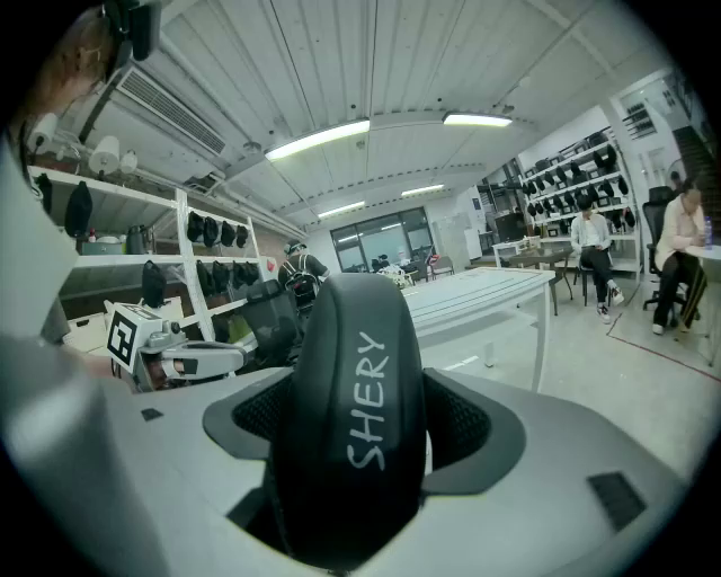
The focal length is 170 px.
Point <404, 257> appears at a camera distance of 5.08 m.
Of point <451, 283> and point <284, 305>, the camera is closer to point <451, 283>.
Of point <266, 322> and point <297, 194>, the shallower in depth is point <266, 322>.
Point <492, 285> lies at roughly 0.63 m from the camera.
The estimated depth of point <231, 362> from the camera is 0.17 m.
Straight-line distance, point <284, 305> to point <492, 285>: 1.65 m.
